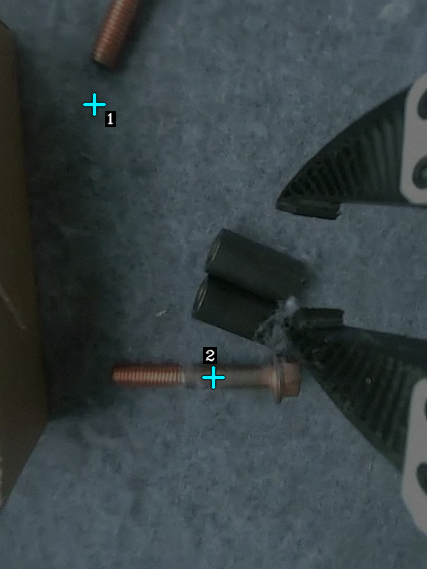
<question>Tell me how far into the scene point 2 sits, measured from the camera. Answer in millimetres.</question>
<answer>158 millimeters.</answer>
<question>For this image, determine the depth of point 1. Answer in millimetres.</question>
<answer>142 millimeters.</answer>
